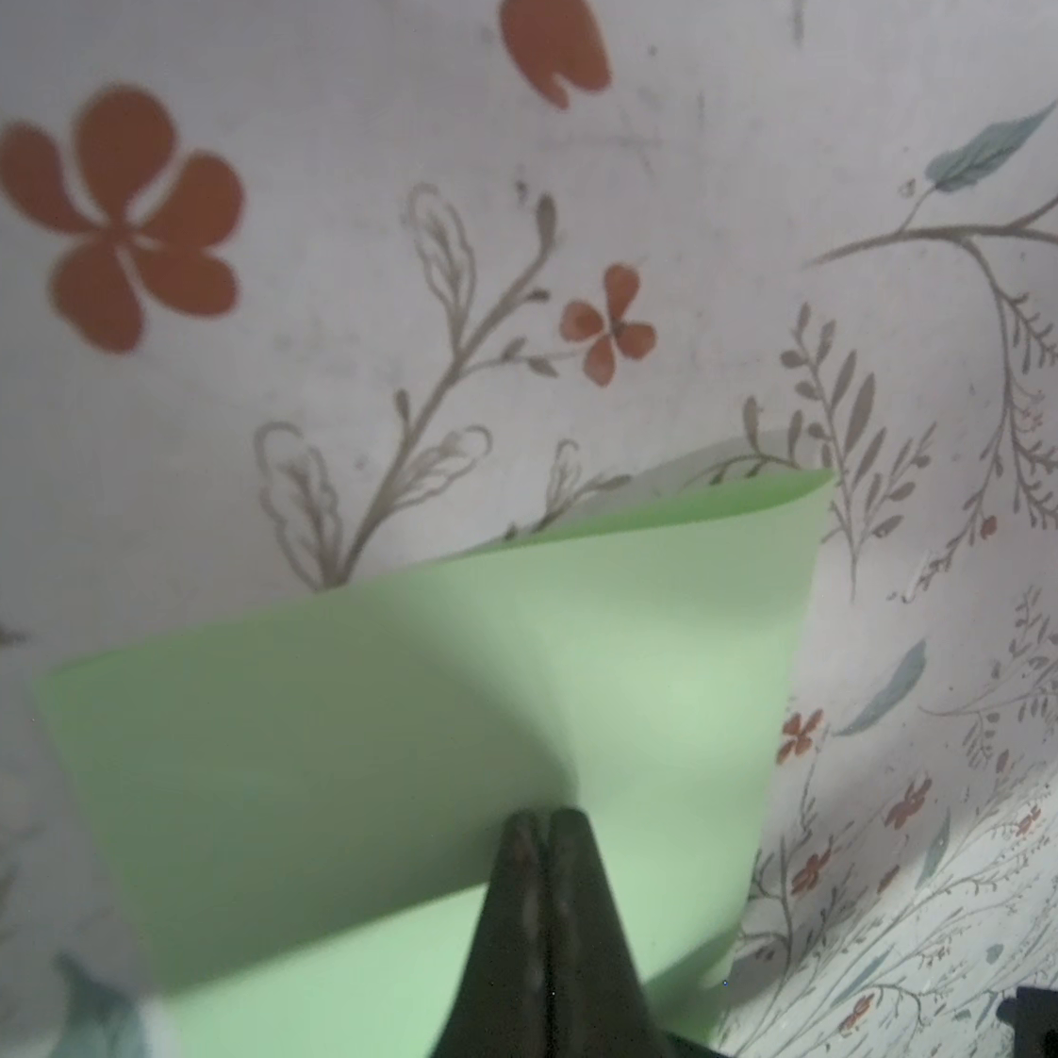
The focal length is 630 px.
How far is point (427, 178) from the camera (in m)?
0.06
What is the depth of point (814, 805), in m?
0.14
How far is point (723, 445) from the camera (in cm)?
8.7
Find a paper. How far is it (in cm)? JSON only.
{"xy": [306, 753], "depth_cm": 7.2}
